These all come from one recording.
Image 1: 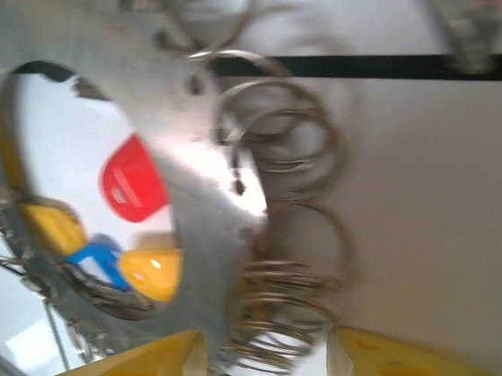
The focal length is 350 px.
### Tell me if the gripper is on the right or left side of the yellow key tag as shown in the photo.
right

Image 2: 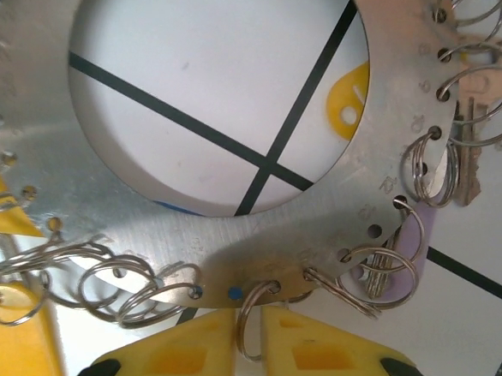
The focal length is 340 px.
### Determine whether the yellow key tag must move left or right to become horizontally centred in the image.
left

